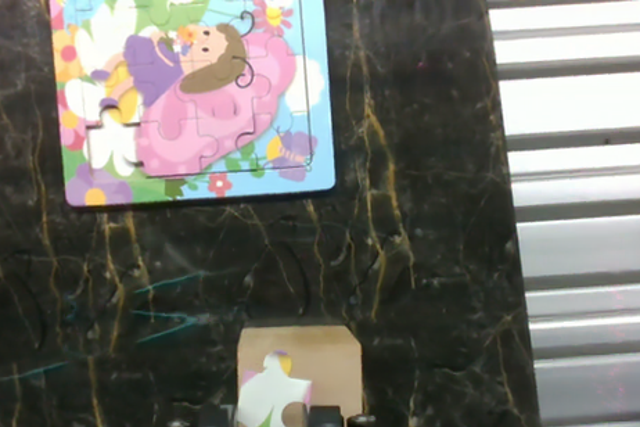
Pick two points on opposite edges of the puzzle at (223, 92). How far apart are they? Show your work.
True span: about 14.9 cm
Opposite edges: (58, 104), (327, 86)
Span in pixels = sqrt((327 - 58)^2 + (104 - 86)^2) = 270 px
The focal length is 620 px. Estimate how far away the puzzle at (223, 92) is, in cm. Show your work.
Depth = focal length * true span / span in pixels = 620 * 14.9 / 270 = 34.2 cm
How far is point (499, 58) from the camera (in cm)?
35.2
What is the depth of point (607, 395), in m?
0.352
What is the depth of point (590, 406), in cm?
35.2
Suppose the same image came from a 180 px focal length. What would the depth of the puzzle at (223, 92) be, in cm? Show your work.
Depth = focal length * true span / span in pixels = 180 * 14.9 / 270 = 9.9 cm
